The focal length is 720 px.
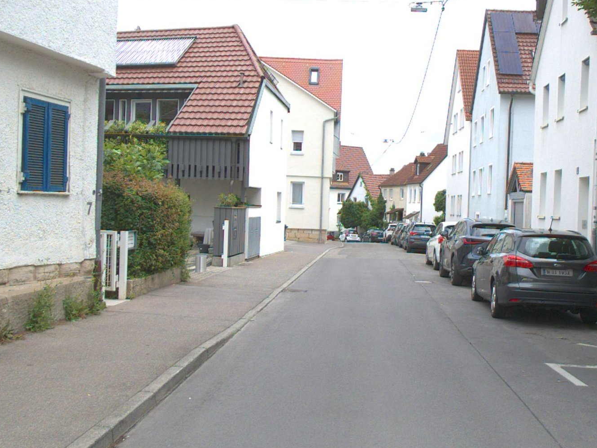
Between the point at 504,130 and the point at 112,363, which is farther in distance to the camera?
the point at 504,130

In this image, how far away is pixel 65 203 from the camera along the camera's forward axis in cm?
961

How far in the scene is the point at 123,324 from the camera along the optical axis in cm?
946

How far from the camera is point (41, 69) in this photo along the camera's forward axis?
904 centimetres

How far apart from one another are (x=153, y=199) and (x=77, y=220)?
3191 millimetres

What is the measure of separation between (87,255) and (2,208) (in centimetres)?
181

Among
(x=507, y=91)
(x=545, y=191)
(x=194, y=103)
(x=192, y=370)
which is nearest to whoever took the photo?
(x=192, y=370)

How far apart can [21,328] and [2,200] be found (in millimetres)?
1431

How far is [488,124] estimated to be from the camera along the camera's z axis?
37.6m

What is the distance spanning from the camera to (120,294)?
40.0ft

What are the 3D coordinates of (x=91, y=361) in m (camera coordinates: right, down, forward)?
(-1.92, 1.22, 6.90)

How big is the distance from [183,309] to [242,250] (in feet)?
35.3

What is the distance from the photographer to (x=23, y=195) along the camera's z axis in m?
8.82

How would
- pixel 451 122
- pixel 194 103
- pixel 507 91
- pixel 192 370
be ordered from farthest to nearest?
1. pixel 451 122
2. pixel 507 91
3. pixel 194 103
4. pixel 192 370

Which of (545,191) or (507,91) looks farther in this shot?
(507,91)

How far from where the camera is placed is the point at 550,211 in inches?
790

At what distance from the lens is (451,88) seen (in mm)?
51063

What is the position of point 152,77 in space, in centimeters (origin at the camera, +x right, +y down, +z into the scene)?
(-531, -506, 2670)

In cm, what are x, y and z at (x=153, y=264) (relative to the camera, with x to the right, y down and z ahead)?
(-259, 68, 1314)

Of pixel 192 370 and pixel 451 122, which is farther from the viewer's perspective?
pixel 451 122

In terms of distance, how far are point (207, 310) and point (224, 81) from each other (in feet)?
49.6

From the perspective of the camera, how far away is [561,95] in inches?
764

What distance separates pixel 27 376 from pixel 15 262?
2.76 meters
